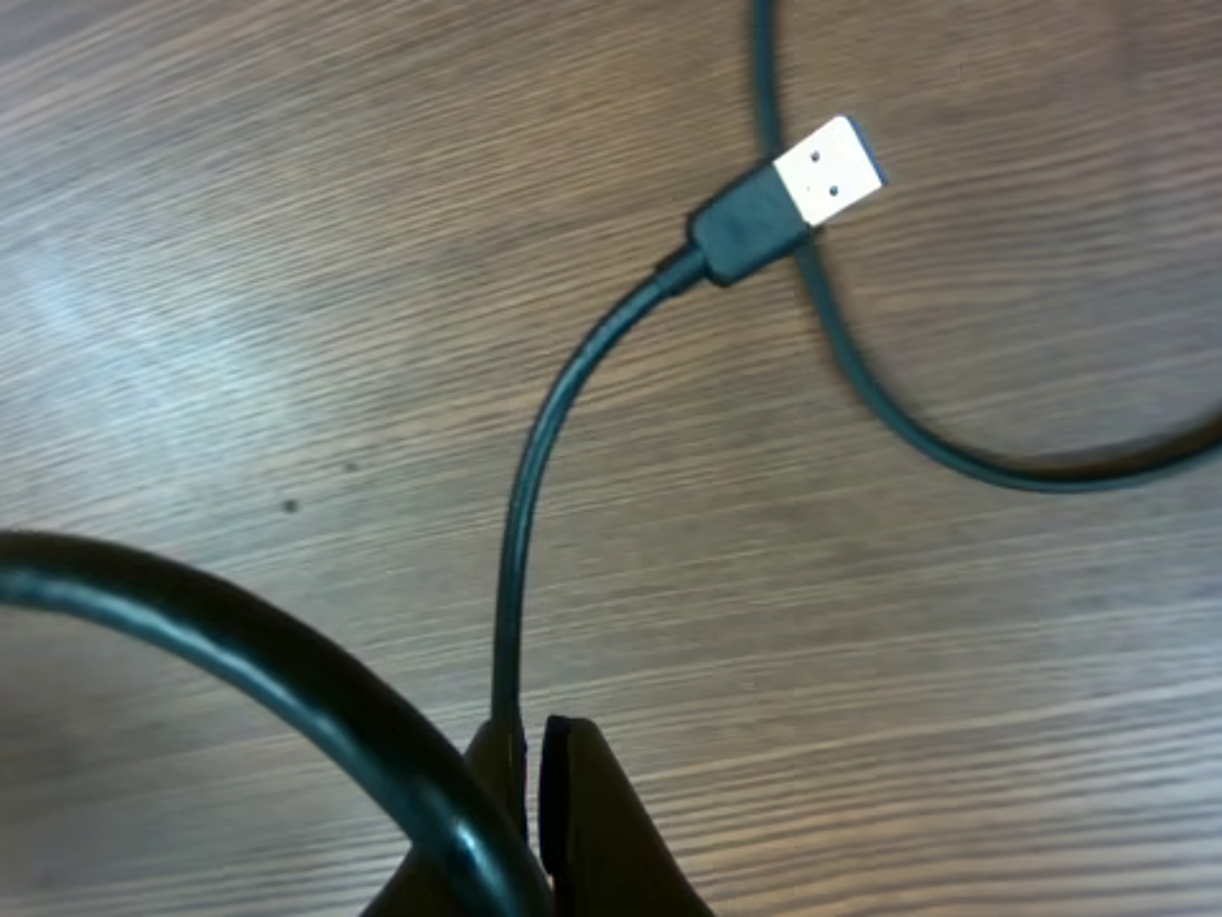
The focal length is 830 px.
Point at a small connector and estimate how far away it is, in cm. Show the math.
Position in the image: (780, 215)
Opposite edges: (703, 257), (866, 148)
Apparent span = sqrt((866 - 703)^2 + (257 - 148)^2) = 196 px
Actual span ≈ 2.7 cm
Depth = focal length * actual span / apparent span = 830 * 2.7 / 196 = 11.4 cm
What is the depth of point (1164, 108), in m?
0.21
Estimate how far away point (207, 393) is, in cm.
26.5
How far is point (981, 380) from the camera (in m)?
0.23
